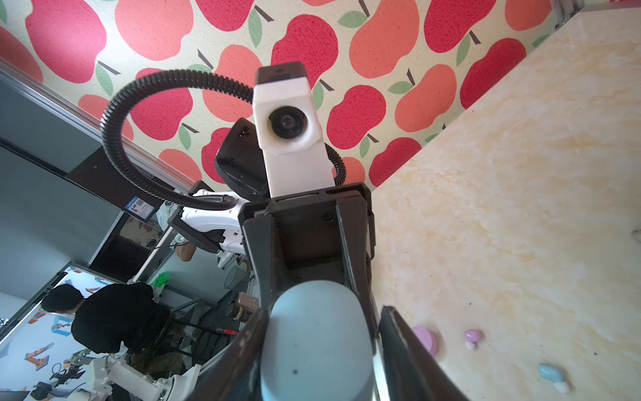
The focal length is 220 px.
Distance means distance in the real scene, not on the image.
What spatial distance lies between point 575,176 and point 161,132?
0.903m

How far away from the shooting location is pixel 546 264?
31.9 cm

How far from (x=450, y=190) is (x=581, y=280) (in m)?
0.246

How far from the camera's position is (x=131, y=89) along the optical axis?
0.116 m

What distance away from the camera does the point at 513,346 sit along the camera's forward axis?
0.980 feet

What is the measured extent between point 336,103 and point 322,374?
620 mm

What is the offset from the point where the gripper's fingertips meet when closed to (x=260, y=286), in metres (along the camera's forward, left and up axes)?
(0.009, 0.030, 0.010)

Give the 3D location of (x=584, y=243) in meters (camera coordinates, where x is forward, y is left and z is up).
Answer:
(0.303, -0.354, -0.063)

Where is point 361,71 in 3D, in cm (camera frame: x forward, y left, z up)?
(58.6, -10.3, 29.7)

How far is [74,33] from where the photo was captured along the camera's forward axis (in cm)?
49.6

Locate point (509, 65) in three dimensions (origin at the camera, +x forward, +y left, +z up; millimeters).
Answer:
(617, -516, 327)

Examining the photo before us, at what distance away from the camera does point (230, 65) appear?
55.1 cm

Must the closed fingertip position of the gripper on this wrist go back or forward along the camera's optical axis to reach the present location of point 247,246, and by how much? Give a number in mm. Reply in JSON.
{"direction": "forward", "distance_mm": 28}

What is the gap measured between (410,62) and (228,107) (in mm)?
494

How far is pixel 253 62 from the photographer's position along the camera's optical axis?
21.72 inches

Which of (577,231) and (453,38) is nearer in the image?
(577,231)

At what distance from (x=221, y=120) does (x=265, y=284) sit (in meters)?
0.618

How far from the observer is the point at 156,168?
662mm

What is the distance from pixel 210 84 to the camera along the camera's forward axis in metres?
0.133

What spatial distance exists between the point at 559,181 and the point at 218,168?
0.502m

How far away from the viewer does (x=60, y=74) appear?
537 mm

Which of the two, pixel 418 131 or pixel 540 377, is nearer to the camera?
pixel 540 377

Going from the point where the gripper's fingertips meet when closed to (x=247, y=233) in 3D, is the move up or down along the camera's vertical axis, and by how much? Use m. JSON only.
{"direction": "up", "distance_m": 0.030}

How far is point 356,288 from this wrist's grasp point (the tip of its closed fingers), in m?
0.023

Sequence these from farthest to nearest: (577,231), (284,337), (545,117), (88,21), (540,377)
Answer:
1. (88,21)
2. (545,117)
3. (577,231)
4. (540,377)
5. (284,337)

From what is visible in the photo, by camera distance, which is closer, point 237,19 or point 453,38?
point 237,19

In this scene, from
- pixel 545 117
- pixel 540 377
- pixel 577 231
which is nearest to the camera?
pixel 540 377
